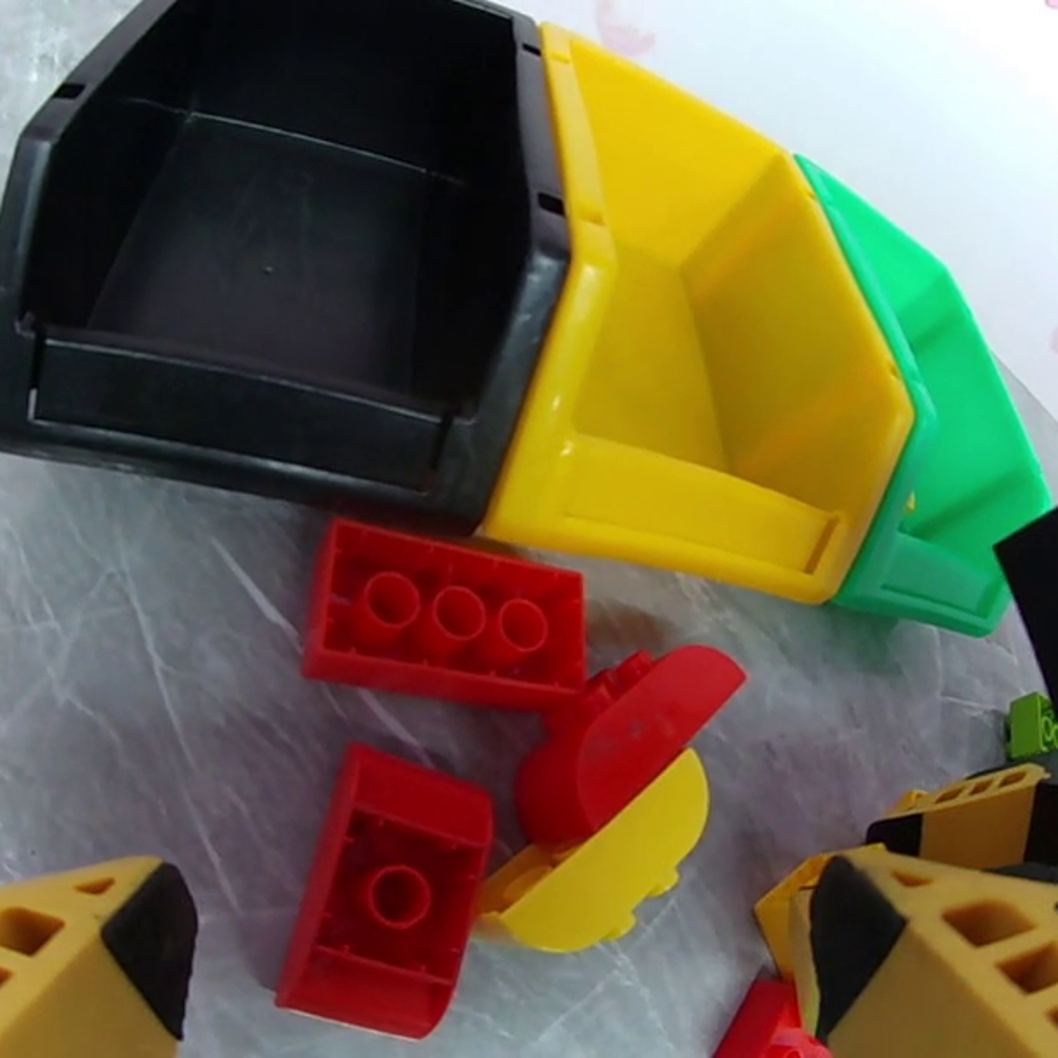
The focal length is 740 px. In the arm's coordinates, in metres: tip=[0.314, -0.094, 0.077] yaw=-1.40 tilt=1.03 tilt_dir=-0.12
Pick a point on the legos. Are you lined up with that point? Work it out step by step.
Legos: pixel (444, 613)
Going straight down, the gripper lands at: (404, 900)
Offset right in the image ≈ 0.008 m
Offset up in the image ≈ 0.065 m
Image right, in the arm's axes = (cos(yaw), sin(yaw)) = (cos(-1.40), sin(-1.40)) = (0.170, -0.985)
Image up, in the arm's axes = (-sin(yaw), cos(yaw)) = (0.985, 0.170)
Move = offset right × image right + offset up × image up = 0.008 × (0.170, -0.985) + 0.065 × (0.985, 0.170) = (0.065, 0.003) m
Goal = tip + move = (0.314, -0.094) + (0.065, 0.003) = (0.379, -0.091) m
Length of the move = √(0.065² + 0.003²) = 0.065 m
Lined up (within 0.02 m)? 0.065 ≥ 0.02, so no
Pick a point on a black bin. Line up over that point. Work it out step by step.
Black bin: pixel (249, 409)
Going straight down, the gripper lands at: (404, 900)
Offset right in the image ≈ -0.045 m
Offset up in the image ≈ 0.092 m
Image right, in the arm's axes = (cos(yaw), sin(yaw)) = (cos(-1.40), sin(-1.40)) = (0.170, -0.985)
Image up, in the arm's axes = (-sin(yaw), cos(yaw)) = (0.985, 0.170)
Move = offset right × image right + offset up × image up = -0.045 × (0.170, -0.985) + 0.092 × (0.985, 0.170) = (0.083, 0.060) m
Goal = tip + move = (0.314, -0.094) + (0.083, 0.060) = (0.397, -0.034) m
Length of the move = √(0.083² + 0.060²) = 0.102 m
Lined up already (within 0.02 m)? 0.102 ≥ 0.02, so no
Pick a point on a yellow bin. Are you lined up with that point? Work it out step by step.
Yellow bin: pixel (665, 503)
Going straight down, the gripper lands at: (404, 900)
Offset right in the image ≈ 0.057 m
Offset up in the image ≈ 0.094 m
Image right, in the arm's axes = (cos(yaw), sin(yaw)) = (cos(-1.40), sin(-1.40)) = (0.170, -0.985)
Image up, in the arm's axes = (-sin(yaw), cos(yaw)) = (0.985, 0.170)
Move = offset right × image right + offset up × image up = 0.057 × (0.170, -0.985) + 0.094 × (0.985, 0.170) = (0.102, -0.040) m
Goal = tip + move = (0.314, -0.094) + (0.102, -0.040) = (0.416, -0.134) m
Length of the move = √(0.102² + (-0.040)²) = 0.110 m
Lined up (within 0.02 m)? 0.110 ≥ 0.02, so no
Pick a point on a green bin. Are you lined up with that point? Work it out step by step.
Green bin: pixel (963, 435)
Going straight down, the gripper lands at: (404, 900)
Offset right in the image ≈ 0.241 m
Offset up in the image ≈ 0.176 m
Image right, in the arm's axes = (cos(yaw), sin(yaw)) = (cos(-1.40), sin(-1.40)) = (0.170, -0.985)
Image up, in the arm's axes = (-sin(yaw), cos(yaw)) = (0.985, 0.170)
Move = offset right × image right + offset up × image up = 0.241 × (0.170, -0.985) + 0.176 × (0.985, 0.170) = (0.214, -0.207) m
Goal = tip + move = (0.314, -0.094) + (0.214, -0.207) = (0.528, -0.301) m
Length of the move = √(0.214² + (-0.207)²) = 0.298 m
Lined up (within 0.02 m)? 0.298 ≥ 0.02, so no
